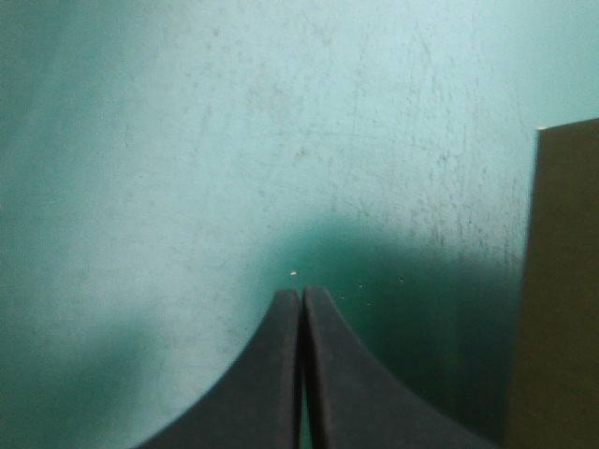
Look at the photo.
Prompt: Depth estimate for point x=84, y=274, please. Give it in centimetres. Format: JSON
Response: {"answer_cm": 18.9}

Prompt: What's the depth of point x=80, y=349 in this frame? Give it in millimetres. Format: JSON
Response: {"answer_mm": 182}

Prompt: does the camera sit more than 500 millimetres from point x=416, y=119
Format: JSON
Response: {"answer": false}

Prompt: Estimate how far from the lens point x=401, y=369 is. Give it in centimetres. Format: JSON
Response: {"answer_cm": 25.5}

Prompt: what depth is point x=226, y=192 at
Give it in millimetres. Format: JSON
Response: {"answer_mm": 229}

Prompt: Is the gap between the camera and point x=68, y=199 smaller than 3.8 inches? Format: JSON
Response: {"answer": false}

